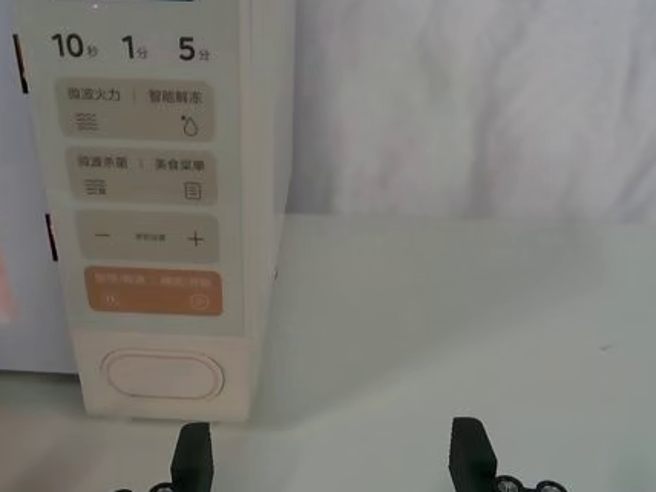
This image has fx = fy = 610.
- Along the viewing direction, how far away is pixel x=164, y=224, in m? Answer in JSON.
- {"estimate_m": 0.243}
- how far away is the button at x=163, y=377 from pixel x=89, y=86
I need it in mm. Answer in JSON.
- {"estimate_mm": 136}
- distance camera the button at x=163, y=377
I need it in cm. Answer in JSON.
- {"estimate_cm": 28.0}
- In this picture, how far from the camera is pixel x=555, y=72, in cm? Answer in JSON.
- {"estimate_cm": 57.0}
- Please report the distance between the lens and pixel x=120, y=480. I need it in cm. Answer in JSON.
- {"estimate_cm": 27.3}
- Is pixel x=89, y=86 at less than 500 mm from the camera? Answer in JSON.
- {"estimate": true}
